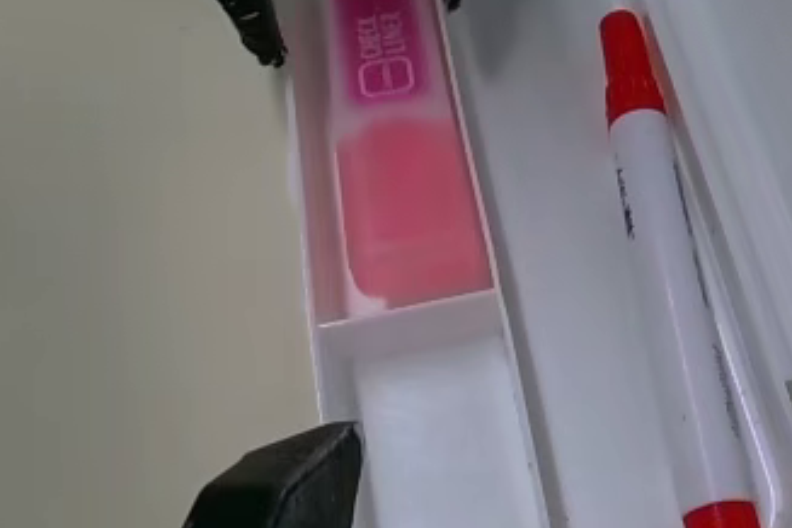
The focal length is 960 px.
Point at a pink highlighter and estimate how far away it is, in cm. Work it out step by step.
Pixel: (400, 163)
Opposite edges: (331, 123), (454, 112)
Size in the image = √((454 − 331)² + (123 − 112)²) = 123 px
Physical size ≈ 3.0 cm
Distance = focal length × physical size ÷ size in the image = 960 × 3.0 ÷ 123 = 23.4 cm
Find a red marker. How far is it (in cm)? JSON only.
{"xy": [713, 485], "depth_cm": 17.9}
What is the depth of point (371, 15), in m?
0.238
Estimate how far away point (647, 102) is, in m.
0.220
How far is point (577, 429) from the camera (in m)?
0.193
